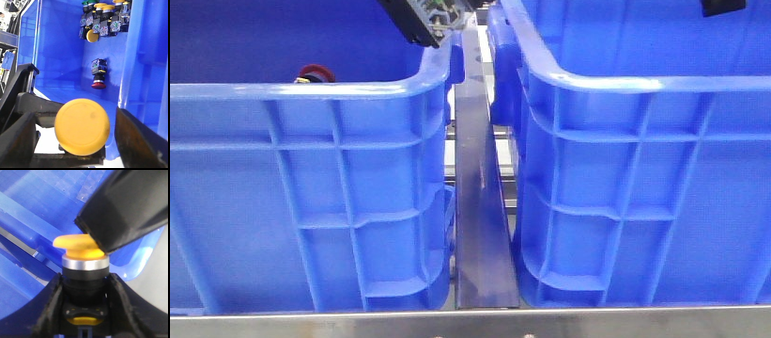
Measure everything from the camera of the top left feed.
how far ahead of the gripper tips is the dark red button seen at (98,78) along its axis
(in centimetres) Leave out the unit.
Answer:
37.7
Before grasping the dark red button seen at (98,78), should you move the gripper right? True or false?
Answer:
true
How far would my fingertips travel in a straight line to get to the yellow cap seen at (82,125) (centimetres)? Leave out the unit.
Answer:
1.6
